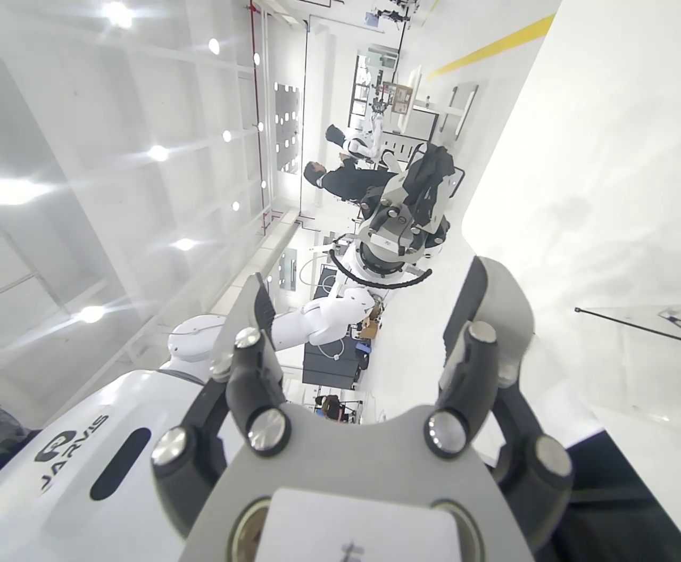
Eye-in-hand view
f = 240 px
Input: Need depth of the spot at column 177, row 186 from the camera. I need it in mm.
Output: 4280
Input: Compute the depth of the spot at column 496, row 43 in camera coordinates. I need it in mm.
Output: 2104
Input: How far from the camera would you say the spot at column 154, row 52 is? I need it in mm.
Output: 3588
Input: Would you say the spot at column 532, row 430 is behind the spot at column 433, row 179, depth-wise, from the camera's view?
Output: no
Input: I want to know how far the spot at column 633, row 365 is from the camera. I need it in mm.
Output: 233
